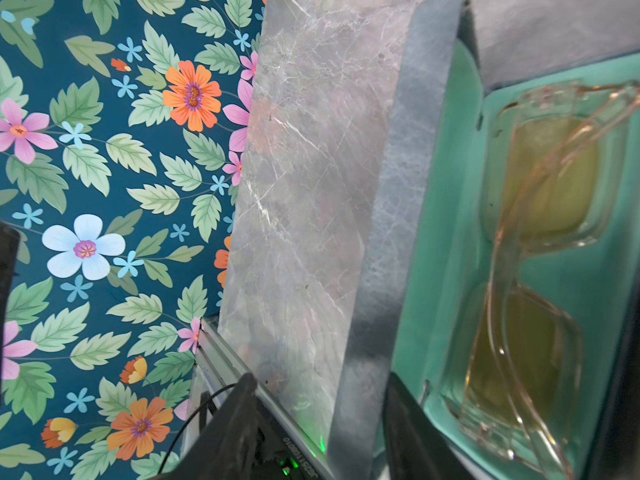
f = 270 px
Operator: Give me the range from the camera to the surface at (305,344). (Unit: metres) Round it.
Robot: Around 0.25 metres
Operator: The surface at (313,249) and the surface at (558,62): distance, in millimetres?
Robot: Around 190 millimetres
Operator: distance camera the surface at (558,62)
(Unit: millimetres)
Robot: Around 129 millimetres
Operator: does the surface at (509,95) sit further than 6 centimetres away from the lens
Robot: Yes
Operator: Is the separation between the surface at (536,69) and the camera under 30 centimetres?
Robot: Yes
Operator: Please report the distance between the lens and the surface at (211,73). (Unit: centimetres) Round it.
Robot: Around 46 centimetres
